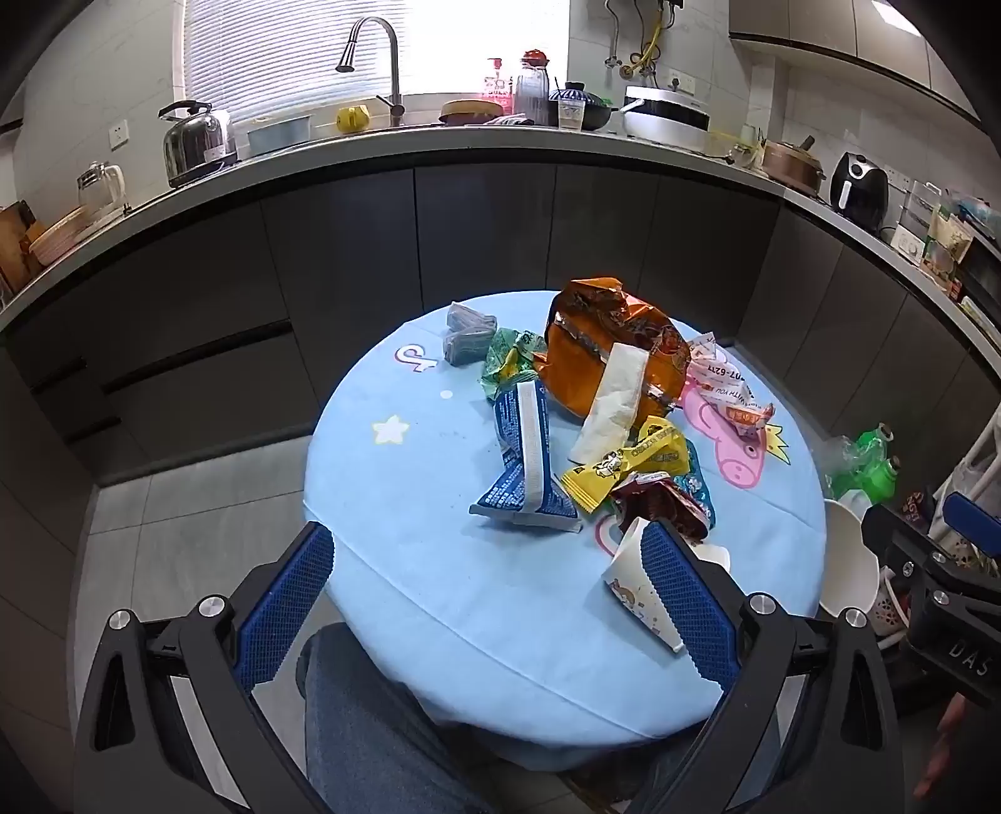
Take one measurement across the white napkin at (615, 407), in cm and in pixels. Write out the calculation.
True size: about 4.1 cm
Edge pixels: (593, 399), (635, 416)
Apparent size = sqrt((635 - 593)^2 + (416 - 399)^2) = 45 px
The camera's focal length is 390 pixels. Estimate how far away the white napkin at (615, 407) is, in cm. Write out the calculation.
Distance = focal length * true size / apparent size = 390 * 4.1 / 45 = 35.5 cm
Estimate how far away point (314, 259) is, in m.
0.744
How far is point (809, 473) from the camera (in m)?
0.322
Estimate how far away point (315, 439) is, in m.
0.352
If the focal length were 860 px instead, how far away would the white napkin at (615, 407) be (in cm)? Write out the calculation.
Distance = focal length * true size / apparent size = 860 * 4.1 / 45 = 78.4 cm
